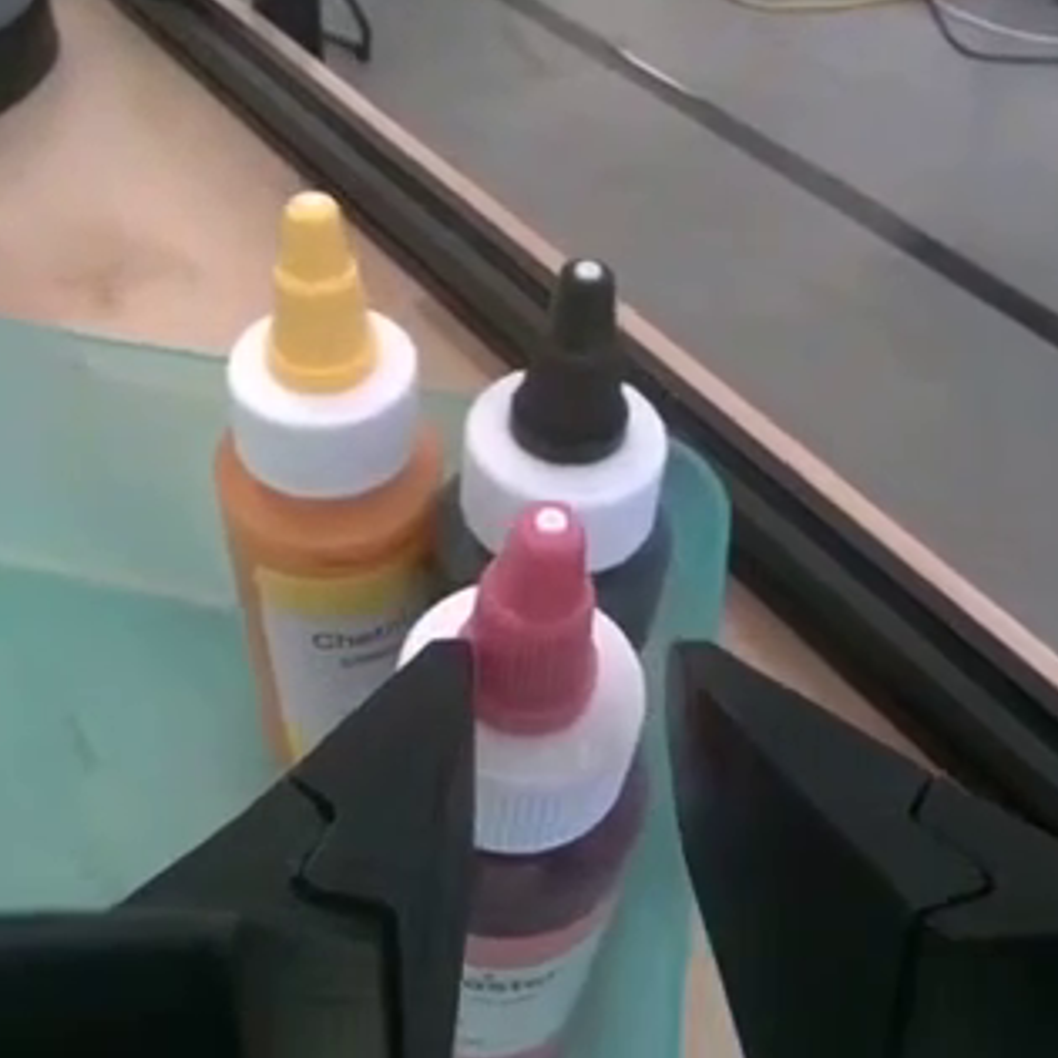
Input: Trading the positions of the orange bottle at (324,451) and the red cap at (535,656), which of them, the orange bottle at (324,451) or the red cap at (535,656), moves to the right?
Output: the orange bottle
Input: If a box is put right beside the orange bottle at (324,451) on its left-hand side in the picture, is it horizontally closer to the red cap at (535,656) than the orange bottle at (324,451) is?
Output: no
